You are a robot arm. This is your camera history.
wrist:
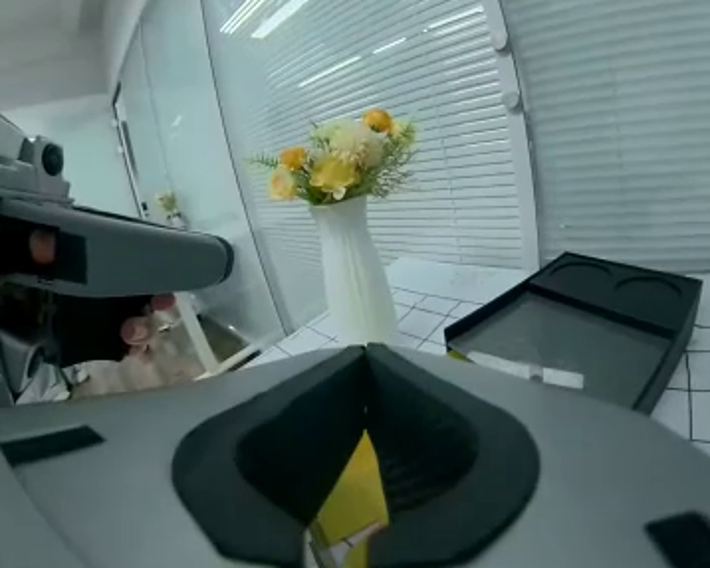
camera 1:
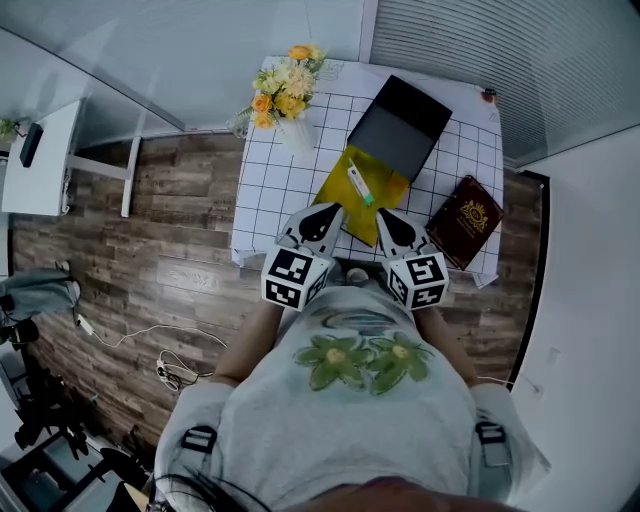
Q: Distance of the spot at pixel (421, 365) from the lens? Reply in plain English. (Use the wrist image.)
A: That's 9.8 cm.
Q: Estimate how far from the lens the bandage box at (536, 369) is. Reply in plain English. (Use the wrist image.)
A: Roughly 27.0 cm.
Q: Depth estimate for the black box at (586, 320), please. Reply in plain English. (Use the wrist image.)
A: That's 29.7 cm.
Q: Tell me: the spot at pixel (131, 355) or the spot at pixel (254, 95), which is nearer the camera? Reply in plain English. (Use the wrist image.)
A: The nearer one is the spot at pixel (131, 355).
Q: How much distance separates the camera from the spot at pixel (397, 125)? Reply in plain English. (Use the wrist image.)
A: Around 34.3 cm.
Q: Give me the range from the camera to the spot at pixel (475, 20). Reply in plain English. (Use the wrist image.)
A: I'd estimate 38.2 cm.
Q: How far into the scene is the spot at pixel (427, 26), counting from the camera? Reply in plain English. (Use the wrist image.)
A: Looks like 44.0 cm.
